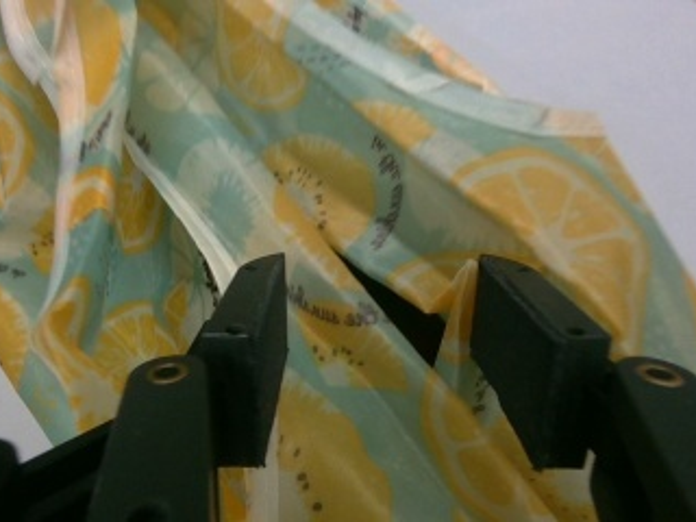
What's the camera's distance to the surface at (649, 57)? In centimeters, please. 29.1
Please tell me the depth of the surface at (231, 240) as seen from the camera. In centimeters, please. 12.7
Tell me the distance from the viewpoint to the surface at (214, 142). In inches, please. 5.2
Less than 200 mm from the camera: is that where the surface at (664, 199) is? no
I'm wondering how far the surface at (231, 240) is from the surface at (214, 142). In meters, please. 0.029
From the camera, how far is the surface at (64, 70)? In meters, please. 0.130
